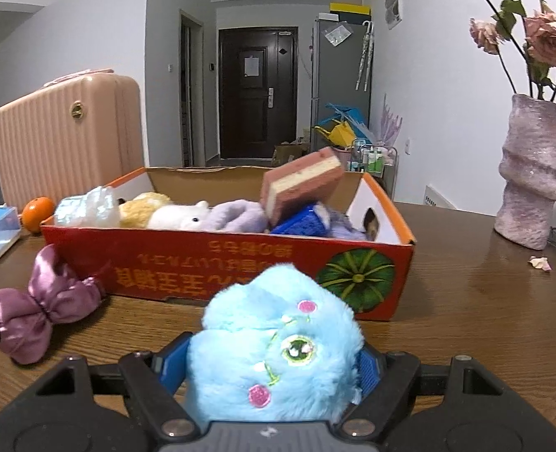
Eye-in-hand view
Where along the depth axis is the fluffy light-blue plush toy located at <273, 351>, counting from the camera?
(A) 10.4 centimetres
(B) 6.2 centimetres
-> A
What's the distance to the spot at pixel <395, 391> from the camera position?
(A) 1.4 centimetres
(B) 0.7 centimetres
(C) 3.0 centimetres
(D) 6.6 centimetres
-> D
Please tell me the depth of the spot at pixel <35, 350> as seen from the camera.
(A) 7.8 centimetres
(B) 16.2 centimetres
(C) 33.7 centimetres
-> B
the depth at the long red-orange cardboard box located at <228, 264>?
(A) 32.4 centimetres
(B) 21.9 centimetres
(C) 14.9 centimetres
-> B
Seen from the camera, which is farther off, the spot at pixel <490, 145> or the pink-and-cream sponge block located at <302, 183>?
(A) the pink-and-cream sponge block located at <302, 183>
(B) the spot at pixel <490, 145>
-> B
